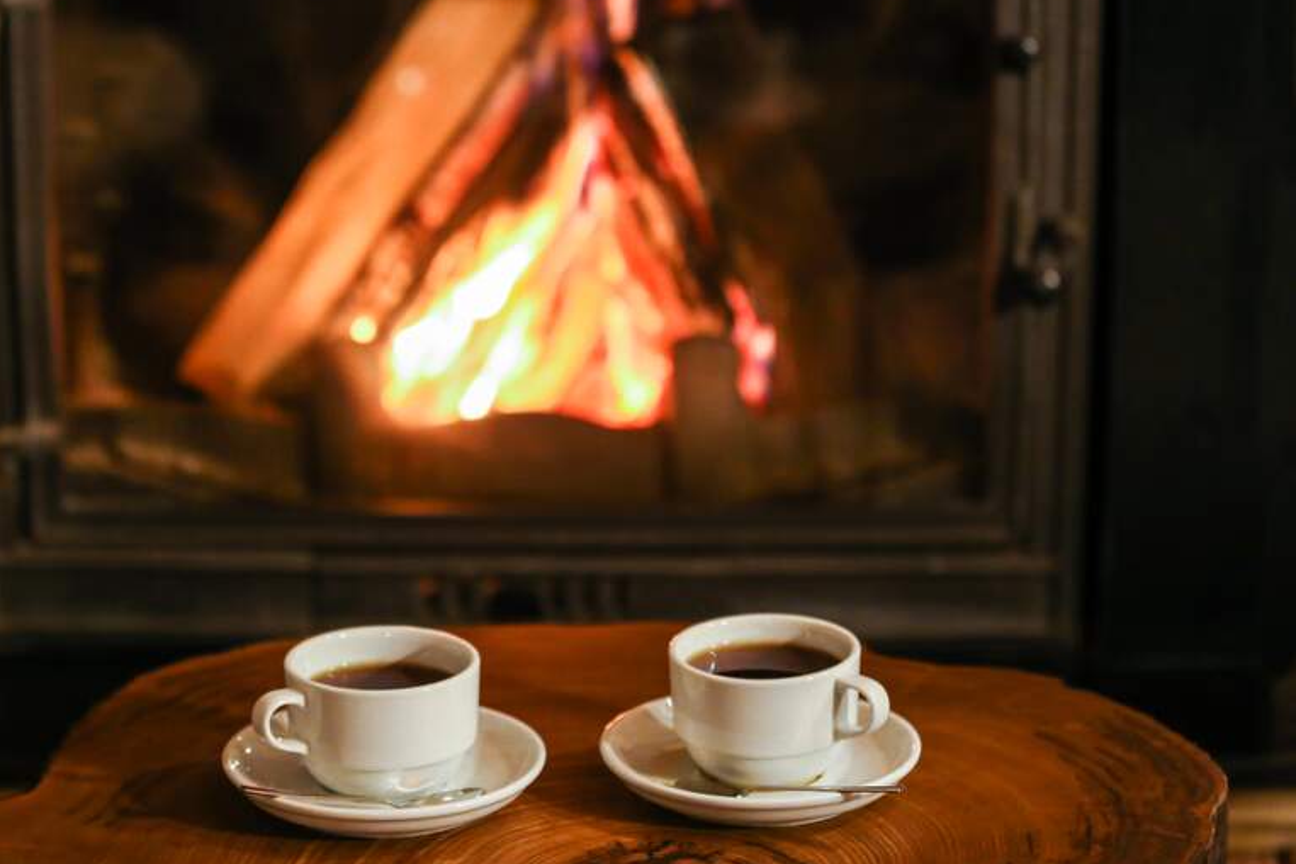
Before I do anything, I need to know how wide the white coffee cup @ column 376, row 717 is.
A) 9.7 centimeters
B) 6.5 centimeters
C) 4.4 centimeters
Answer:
A) 9.7 centimeters
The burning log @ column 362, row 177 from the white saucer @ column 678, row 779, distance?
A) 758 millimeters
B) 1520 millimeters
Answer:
A) 758 millimeters
